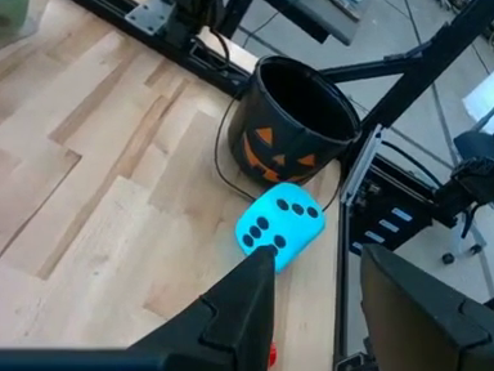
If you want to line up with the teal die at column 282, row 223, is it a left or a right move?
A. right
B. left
B

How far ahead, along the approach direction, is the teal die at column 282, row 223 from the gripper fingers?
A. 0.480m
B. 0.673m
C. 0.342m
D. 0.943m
C

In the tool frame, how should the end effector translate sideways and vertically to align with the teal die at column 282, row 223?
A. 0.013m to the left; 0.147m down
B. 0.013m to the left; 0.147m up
A

